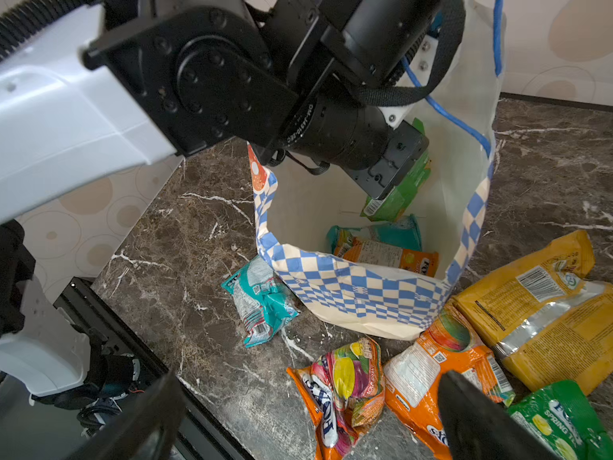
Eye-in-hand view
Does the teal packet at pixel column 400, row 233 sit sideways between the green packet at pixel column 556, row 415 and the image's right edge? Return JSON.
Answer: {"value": "no"}
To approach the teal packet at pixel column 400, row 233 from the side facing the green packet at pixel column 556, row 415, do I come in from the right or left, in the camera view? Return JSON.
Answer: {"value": "right"}
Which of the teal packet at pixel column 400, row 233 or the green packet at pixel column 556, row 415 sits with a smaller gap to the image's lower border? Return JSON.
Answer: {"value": "the green packet"}
